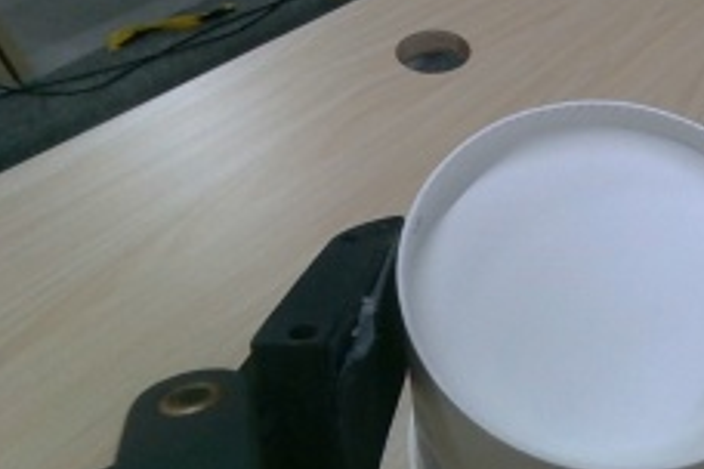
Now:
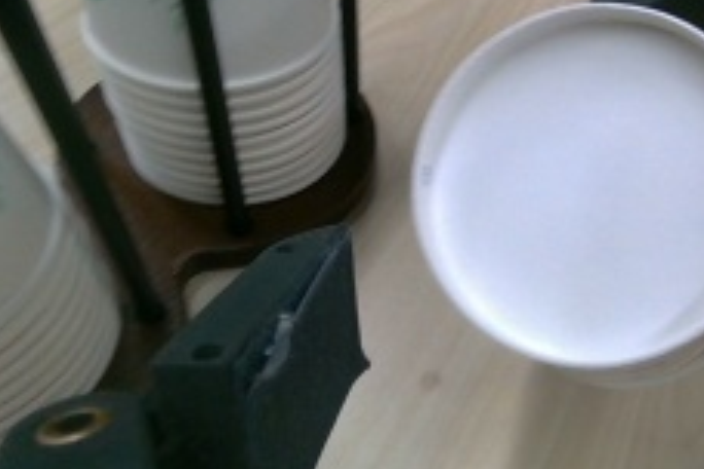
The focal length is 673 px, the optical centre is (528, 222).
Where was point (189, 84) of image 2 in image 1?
out of view
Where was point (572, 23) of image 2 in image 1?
moved
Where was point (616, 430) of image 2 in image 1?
out of view
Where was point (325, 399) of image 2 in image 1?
on the gripper
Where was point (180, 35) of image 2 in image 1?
out of view
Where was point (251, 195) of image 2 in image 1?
out of view
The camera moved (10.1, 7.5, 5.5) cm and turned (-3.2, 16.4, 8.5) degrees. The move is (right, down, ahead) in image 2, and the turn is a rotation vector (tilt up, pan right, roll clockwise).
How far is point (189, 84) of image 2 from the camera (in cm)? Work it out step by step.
Match in image 1: out of view, so can't triangulate
Depth by eye: about 18.2 cm
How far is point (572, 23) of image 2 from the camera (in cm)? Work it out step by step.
Match in image 1: it moved, so can't triangulate
Depth by eye: about 10.1 cm
